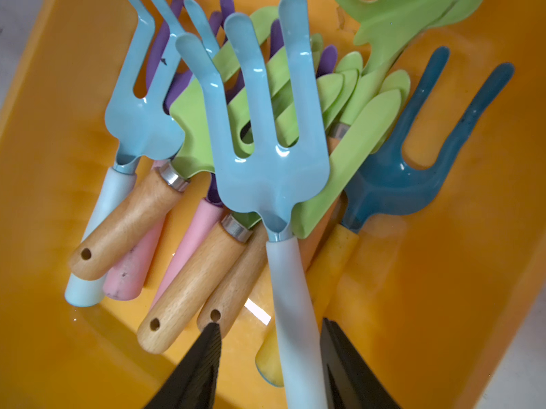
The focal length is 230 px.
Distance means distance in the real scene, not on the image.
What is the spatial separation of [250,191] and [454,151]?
0.415 ft

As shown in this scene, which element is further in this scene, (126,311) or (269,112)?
(126,311)

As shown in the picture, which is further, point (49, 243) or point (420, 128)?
point (49, 243)

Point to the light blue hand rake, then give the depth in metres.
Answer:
(269, 169), 0.132 metres

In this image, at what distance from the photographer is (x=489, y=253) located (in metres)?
0.098

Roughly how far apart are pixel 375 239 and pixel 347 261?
0.024m

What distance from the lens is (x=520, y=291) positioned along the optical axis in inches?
3.27

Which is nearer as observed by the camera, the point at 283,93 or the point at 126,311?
the point at 283,93

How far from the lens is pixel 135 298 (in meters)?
0.173

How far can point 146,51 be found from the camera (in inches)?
6.33

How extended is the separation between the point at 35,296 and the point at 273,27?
246mm

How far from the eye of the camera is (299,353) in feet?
0.371

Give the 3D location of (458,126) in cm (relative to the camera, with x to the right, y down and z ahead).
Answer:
(11.4, -4.5, 13.9)

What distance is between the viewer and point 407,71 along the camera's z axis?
150 millimetres

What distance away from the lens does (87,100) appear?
15.8 centimetres

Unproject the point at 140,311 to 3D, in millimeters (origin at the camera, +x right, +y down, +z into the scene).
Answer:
(-106, 79, 184)

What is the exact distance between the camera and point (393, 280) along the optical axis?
14.7cm

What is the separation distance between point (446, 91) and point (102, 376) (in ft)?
0.962
